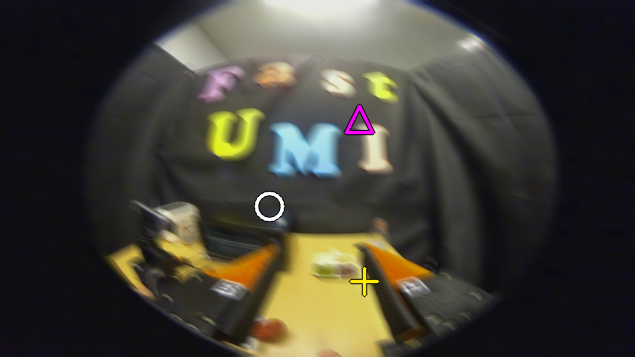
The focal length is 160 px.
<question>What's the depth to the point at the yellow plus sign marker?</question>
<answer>That's 40.0 centimetres.</answer>
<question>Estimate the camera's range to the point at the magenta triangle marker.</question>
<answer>The camera is 81.9 centimetres from the point at the magenta triangle marker.</answer>
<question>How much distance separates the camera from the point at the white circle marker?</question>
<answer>82.8 centimetres, roughly.</answer>
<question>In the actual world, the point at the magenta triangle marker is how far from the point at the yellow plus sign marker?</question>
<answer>It's about 87.2 centimetres.</answer>
